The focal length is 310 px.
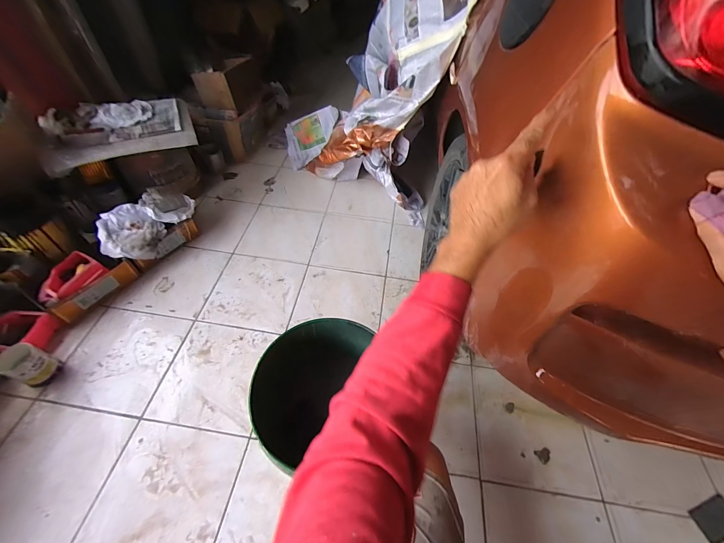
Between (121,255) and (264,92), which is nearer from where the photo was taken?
(121,255)

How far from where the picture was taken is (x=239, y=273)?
1.12 m

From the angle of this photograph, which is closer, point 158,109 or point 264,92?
point 158,109

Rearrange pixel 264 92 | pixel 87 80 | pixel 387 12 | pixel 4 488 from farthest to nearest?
pixel 264 92 > pixel 87 80 > pixel 387 12 > pixel 4 488

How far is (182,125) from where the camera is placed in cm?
108.5

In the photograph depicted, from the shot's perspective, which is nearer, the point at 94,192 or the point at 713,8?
the point at 713,8

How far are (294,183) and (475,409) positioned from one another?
3.903 feet

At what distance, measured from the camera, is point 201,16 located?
1604 millimetres

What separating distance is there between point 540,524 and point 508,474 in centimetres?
10.7

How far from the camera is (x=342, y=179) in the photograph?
4.859 ft

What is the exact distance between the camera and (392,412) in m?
0.28

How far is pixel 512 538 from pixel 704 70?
89.5cm

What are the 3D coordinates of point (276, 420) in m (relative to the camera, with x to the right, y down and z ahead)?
(-0.158, 0.277, 0.567)

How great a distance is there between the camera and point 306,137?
60.84 inches

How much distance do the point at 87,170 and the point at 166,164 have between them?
0.865 ft

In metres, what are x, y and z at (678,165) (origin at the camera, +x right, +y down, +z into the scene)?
(0.319, -0.106, 0.308)

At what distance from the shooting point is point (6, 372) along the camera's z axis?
2.656ft

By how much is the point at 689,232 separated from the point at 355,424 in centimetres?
38.1

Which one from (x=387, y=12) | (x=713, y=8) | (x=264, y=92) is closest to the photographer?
(x=713, y=8)

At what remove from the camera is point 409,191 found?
4.665 feet

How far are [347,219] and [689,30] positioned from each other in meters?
1.09

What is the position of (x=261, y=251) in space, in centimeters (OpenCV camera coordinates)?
(-38.8, -7.5, 118.0)

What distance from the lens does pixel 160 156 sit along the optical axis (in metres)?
1.18
